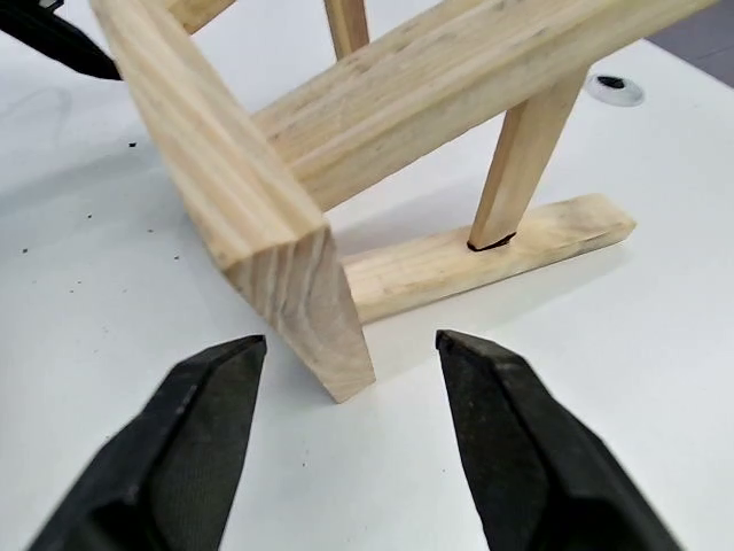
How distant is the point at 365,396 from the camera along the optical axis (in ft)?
0.552

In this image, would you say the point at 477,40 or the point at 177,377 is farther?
the point at 477,40

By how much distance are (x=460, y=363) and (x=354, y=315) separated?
0.034 meters

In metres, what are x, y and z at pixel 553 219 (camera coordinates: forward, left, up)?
(0.206, -0.113, 0.050)

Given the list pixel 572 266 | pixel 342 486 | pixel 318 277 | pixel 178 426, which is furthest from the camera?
pixel 572 266

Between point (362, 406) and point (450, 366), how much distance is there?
8.2 cm

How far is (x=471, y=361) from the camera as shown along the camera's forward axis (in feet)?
0.258

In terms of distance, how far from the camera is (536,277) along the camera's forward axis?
0.204 metres

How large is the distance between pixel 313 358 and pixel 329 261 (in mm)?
45

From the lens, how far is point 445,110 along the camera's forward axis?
0.299 feet

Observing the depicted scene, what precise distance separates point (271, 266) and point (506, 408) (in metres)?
0.053

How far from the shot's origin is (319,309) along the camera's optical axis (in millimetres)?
93

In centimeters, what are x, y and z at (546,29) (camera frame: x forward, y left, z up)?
(8.9, -4.7, 7.1)

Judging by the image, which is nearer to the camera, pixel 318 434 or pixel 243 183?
pixel 243 183

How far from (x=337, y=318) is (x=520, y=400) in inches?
2.12

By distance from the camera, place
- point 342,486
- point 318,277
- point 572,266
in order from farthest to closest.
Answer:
1. point 572,266
2. point 342,486
3. point 318,277

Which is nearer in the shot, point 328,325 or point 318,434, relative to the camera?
point 328,325

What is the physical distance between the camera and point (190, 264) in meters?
0.213

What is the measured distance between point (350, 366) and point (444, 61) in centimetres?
10.2

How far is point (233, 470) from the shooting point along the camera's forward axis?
8.0cm

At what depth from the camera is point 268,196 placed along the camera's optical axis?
0.074m

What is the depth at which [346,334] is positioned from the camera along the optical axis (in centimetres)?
11.1

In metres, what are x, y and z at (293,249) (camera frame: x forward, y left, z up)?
(0.070, 0.014, 0.011)
